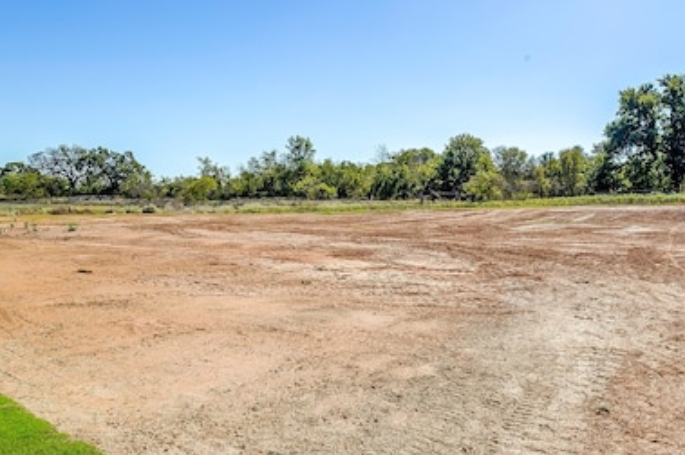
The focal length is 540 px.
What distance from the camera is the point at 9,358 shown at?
900cm

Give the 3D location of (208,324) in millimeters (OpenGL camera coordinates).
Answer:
(-2593, -1908, -11046)

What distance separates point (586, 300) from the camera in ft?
39.4

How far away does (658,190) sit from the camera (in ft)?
205

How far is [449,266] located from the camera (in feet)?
57.0

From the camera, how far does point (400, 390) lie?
7237 mm

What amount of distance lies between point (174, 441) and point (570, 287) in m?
10.7

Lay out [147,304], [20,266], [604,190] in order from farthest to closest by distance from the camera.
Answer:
[604,190]
[20,266]
[147,304]

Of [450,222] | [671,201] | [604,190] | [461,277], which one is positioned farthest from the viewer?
[604,190]

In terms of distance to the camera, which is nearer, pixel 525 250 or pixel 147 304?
pixel 147 304

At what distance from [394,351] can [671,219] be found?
25.9 m

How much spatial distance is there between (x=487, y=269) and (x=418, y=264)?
2344mm

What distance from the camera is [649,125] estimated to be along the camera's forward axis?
6570 cm

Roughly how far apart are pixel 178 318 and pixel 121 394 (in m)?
4.15

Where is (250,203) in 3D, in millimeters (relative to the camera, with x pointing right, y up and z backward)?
(-11904, 3246, -73154)

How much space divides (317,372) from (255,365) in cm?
105

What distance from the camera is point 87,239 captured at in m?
27.8

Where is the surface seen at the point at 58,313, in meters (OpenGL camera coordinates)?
(-5.93, -1.81, -12.08)

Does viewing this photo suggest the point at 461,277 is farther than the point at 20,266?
No

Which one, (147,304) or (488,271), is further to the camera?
(488,271)

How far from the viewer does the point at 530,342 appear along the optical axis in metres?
9.16

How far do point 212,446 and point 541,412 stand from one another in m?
3.75

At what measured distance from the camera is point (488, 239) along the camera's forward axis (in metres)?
24.4
